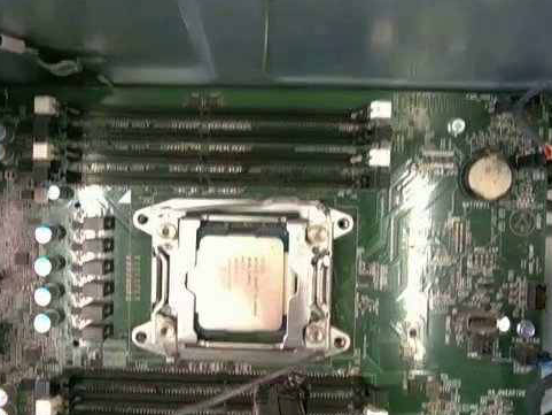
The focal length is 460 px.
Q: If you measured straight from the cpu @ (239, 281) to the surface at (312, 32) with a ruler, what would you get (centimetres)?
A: 10.9
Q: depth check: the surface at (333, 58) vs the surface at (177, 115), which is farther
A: surface at (177, 115)
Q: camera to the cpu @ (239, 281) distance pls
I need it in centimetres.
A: 20.7
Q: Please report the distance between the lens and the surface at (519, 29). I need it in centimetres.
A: 15.7
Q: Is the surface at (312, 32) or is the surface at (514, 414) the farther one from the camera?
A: surface at (514, 414)
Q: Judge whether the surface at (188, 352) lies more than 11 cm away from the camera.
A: Yep
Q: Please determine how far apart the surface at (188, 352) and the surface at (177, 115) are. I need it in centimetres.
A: 11.2
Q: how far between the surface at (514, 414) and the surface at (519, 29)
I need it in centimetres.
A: 17.4
